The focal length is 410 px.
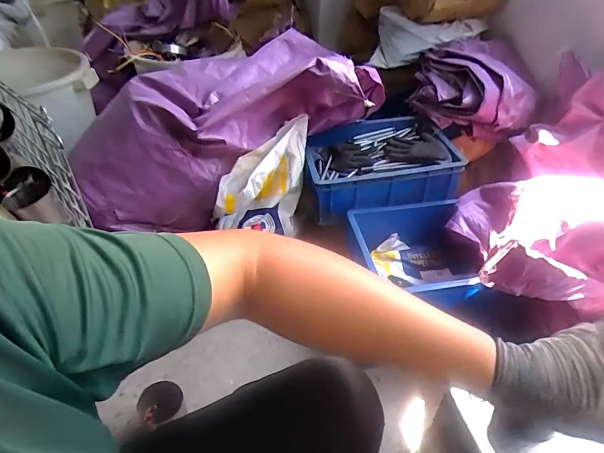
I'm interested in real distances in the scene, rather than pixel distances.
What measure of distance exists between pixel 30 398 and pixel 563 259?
2.621ft

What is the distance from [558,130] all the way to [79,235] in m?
1.173

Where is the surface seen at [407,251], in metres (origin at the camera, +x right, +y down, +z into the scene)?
(0.290, 0.069, 1.128)

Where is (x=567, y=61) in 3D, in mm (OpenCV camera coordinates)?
(701, -433, 1084)

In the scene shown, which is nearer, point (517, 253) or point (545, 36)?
point (517, 253)

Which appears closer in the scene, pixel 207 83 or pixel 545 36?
pixel 207 83

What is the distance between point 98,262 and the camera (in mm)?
287

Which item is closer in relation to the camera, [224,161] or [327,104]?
[224,161]

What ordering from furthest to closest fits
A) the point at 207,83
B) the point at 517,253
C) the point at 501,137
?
the point at 501,137 > the point at 207,83 > the point at 517,253

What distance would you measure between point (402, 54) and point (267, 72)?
65.4 cm

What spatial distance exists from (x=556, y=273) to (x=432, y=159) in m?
0.465

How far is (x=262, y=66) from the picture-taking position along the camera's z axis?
987 millimetres

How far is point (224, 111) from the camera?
0.906 m

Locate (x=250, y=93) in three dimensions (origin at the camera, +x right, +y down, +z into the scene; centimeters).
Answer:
(-11.1, -28.4, 87.7)

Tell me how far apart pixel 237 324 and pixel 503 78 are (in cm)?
96.0

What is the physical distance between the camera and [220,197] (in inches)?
38.40

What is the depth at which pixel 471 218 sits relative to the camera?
0.988m

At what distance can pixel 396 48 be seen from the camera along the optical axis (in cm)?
144.1

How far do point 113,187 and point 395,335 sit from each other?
846 mm

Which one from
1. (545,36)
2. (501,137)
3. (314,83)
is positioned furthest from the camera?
(545,36)

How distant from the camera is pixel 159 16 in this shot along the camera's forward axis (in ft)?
5.284

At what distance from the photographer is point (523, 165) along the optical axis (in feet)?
3.667

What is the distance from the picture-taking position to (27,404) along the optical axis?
224 mm
